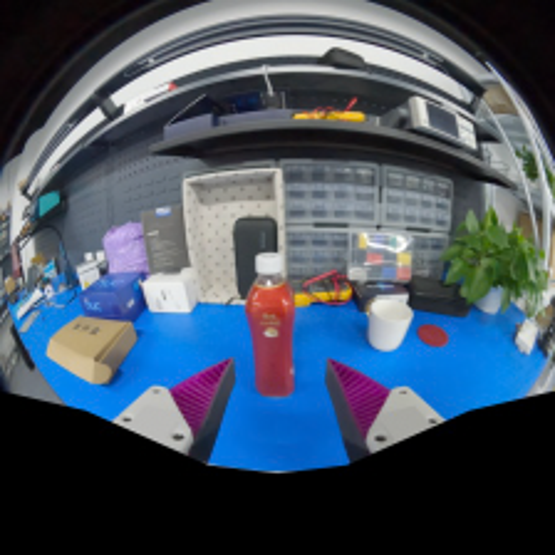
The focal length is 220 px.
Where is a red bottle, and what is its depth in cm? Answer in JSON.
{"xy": [271, 301], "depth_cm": 24.3}
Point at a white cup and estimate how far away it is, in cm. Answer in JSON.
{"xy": [380, 325], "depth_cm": 35.6}
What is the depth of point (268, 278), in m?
0.247
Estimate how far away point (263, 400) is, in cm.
29.9
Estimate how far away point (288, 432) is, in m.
0.241
